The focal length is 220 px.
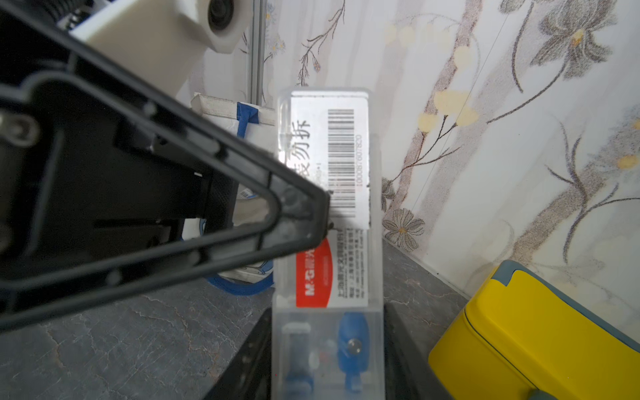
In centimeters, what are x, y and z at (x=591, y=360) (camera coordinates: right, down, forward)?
(28.0, 16.3, 23.5)

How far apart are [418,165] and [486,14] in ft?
0.852

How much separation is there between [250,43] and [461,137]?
2.036ft

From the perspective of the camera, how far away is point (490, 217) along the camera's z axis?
1.407ft

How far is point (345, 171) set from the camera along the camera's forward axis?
8.2 centimetres

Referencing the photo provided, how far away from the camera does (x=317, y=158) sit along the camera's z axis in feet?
0.270

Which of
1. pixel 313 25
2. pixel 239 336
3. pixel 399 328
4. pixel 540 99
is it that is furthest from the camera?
pixel 313 25

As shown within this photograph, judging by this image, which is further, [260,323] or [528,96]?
[528,96]

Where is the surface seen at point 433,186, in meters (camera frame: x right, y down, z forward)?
(0.234, -0.015, 0.485)

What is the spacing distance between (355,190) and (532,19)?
1.538ft

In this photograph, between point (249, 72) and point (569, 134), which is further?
point (249, 72)

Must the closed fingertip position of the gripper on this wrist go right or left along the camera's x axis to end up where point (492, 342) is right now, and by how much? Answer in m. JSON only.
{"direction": "right", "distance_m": 0.186}

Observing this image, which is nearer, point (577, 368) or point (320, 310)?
point (320, 310)

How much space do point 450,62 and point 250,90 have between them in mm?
579

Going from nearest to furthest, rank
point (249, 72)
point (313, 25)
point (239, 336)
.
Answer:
point (239, 336)
point (313, 25)
point (249, 72)

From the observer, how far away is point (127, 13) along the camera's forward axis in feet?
0.265

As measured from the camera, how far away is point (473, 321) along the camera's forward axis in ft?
0.887

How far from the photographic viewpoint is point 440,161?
1.530 feet

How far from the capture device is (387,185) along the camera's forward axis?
1.816ft

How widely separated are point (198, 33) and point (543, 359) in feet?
1.243

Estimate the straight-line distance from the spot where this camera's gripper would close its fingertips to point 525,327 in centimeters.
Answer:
29.2

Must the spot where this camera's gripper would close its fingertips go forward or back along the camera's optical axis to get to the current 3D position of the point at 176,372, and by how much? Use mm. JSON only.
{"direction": "forward", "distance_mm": 182}

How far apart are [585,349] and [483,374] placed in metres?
0.107

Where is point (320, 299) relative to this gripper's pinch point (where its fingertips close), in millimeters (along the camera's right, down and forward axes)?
(-2, -15, -14)

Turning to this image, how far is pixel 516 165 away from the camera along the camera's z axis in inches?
15.29

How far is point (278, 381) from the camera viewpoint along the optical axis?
7.9cm

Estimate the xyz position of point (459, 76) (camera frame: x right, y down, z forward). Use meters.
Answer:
(0.248, -0.202, 0.415)
